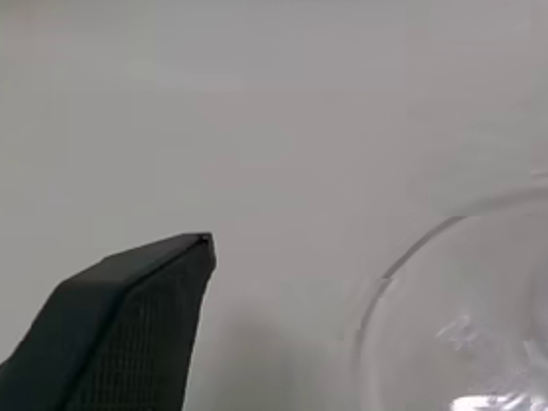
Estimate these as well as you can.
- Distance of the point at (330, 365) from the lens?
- 11.1 cm
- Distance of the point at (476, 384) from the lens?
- 10.4 cm
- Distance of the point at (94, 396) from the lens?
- 6.8 cm
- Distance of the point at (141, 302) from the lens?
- 7.8 cm
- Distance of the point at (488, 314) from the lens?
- 11.0 cm
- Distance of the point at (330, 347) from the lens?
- 11.3 cm
